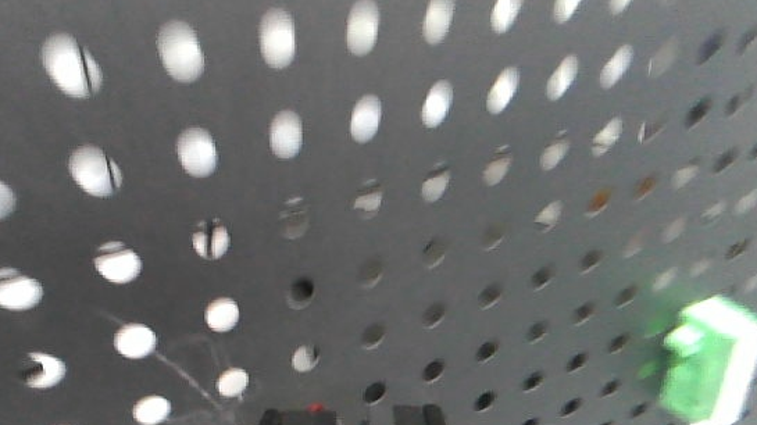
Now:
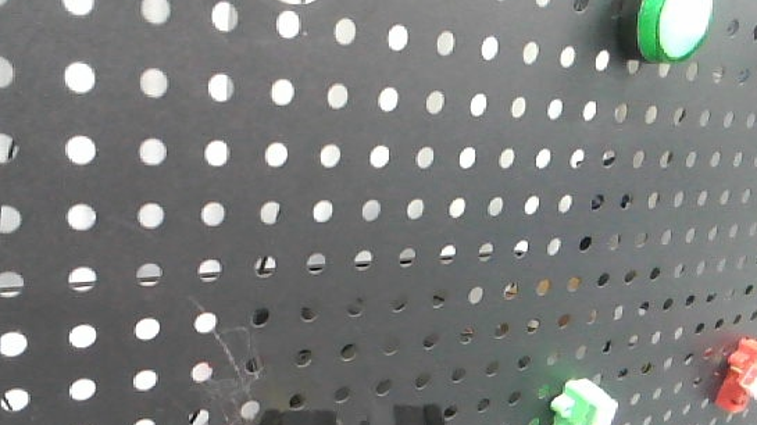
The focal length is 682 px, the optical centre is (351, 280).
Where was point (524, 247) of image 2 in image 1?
[609, 135]
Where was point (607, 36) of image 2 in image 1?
out of view
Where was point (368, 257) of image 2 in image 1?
[378, 195]
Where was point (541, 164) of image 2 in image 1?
[618, 5]
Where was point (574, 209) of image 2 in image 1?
[675, 65]
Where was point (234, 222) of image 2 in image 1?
[147, 184]
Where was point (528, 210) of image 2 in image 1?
[609, 79]
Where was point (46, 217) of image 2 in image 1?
out of view
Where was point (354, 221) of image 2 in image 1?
[344, 146]
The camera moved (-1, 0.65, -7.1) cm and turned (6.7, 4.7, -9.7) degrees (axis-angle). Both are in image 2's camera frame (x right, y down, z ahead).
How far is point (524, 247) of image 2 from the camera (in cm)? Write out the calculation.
Same point in image 1: (609, 135)
Lens distortion: small
Corrected for the turn = (609, 135) rotated by (-6.7, -4.7, 9.7) degrees = (557, 258)
Disparity in x = 557 - 524 = 33 px
Pixels from centre = 557 - 351 = 206 px
Depth = (focal length * move right - pixels from centre * move ahead) / disparity = (682 * (-1) - 206 * (-7.1)) / 33 = (-682 - (-1462.6)) / 33 = 780.6 / 33 = 23.7 cm
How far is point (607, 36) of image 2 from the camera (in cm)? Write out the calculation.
Same point in image 1: out of view, so can't triangulate
Depth ~ 22.5 cm
